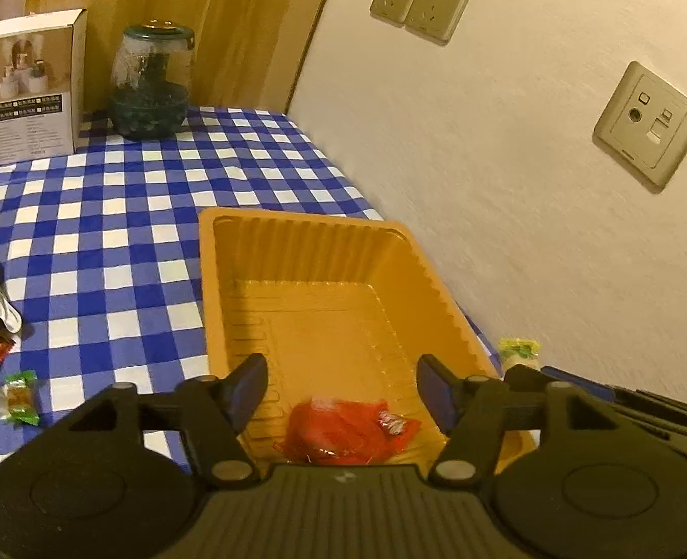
| camera depth of the surface at [519, 421] | 85 millimetres. |
| distance from camera to the surface at [47, 148] | 364 millimetres. |
| relative depth the surface at [180, 117] wrt the surface at [351, 305] | 104 millimetres. |
| estimated depth of the surface at [336, 119] | 578 millimetres. |
| the surface at [258, 141] camera depth | 566 millimetres. |
| the surface at [336, 119] → the surface at [258, 141] length | 130 millimetres. |
